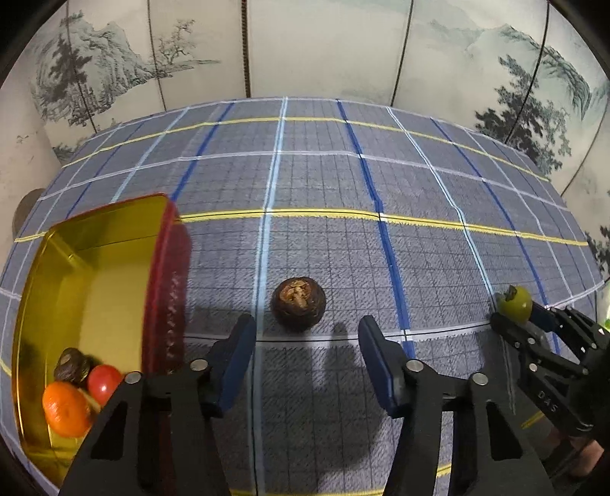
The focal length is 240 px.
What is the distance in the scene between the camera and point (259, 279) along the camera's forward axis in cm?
17.0

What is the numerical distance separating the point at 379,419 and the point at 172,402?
0.122 metres

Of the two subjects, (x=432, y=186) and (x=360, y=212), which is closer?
(x=360, y=212)

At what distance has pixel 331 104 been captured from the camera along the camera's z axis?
1.237 feet

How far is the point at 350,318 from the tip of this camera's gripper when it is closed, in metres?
0.041

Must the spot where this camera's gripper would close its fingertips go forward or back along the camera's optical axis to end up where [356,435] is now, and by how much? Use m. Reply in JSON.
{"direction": "back", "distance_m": 0.020}

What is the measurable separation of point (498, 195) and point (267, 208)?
0.341m

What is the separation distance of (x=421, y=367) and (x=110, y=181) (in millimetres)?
400

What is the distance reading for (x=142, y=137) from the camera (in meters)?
0.313

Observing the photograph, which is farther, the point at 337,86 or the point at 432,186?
the point at 337,86

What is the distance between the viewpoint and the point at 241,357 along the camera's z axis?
0.298 feet

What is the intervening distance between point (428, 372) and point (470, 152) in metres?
0.443

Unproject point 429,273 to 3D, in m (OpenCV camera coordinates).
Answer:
(0.105, 0.013, 0.179)

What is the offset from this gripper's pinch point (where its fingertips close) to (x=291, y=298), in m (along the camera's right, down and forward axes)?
(-0.008, -0.010, 0.010)

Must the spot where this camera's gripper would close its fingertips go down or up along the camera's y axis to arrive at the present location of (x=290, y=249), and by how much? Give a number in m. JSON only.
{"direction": "up", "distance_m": 0.042}

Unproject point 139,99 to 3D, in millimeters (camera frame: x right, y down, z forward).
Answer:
(-773, -738, 690)

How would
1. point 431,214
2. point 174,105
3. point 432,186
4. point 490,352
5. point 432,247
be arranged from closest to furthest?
point 490,352, point 432,247, point 431,214, point 432,186, point 174,105

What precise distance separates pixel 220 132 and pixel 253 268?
0.249 m

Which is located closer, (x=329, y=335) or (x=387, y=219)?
(x=329, y=335)

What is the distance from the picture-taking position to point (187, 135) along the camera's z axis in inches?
11.81

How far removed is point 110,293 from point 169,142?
25.5 centimetres

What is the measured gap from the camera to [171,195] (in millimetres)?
220

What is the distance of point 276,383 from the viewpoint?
13.0 centimetres

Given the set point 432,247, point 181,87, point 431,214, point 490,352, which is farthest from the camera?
point 181,87

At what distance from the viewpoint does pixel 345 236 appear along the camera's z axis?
195mm

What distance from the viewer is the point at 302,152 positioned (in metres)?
0.266

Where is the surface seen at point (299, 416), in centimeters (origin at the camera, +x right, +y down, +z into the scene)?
(-0.4, 9.6, 11.8)
